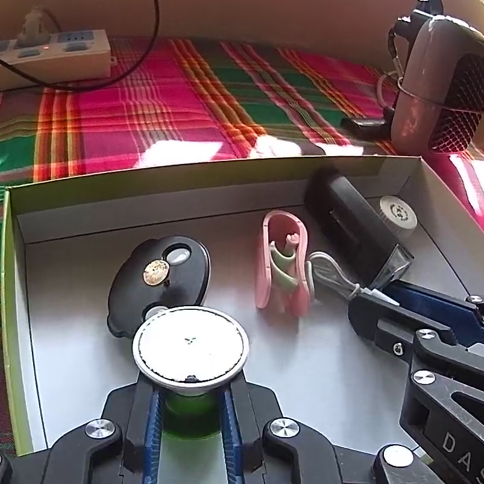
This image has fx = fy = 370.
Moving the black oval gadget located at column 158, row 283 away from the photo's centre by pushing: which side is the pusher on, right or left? right
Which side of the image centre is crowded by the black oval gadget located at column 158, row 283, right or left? left
